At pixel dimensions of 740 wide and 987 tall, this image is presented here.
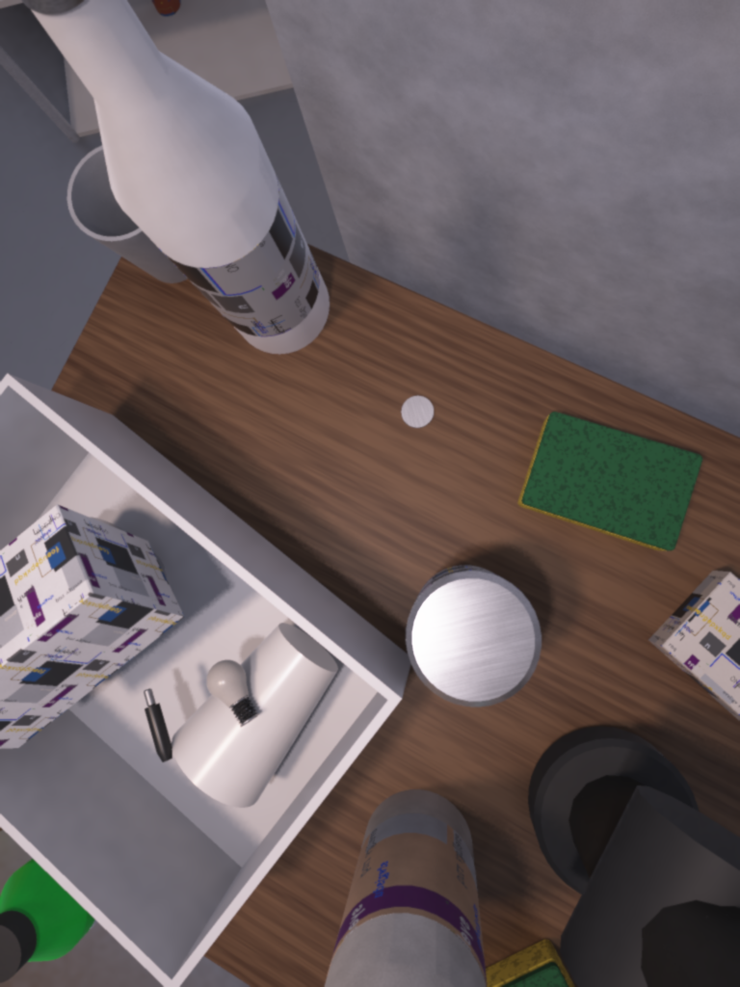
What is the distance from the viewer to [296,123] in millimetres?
1225

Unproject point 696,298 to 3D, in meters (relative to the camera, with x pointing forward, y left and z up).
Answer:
(0.647, -0.341, 0.204)

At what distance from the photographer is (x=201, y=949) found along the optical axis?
0.330 m

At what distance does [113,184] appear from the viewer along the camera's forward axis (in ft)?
0.952

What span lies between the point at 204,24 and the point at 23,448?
1247 mm

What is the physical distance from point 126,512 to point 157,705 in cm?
15.3

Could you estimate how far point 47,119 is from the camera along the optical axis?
1.290 m

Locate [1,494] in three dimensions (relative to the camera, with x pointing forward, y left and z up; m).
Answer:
(0.432, 0.257, -0.001)

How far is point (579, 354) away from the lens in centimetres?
93.2

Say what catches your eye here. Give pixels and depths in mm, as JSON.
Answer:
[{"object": "can", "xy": [472, 636], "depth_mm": 337}, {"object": "bulb", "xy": [231, 689], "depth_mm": 378}]

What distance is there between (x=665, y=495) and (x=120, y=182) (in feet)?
1.198

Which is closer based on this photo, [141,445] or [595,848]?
[595,848]

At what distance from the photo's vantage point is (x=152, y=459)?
1.453 ft

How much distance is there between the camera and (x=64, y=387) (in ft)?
1.632

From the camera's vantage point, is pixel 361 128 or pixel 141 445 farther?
pixel 361 128

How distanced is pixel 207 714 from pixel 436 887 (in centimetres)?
17.2

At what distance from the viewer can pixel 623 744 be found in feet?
1.297

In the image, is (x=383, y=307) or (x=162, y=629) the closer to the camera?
(x=162, y=629)
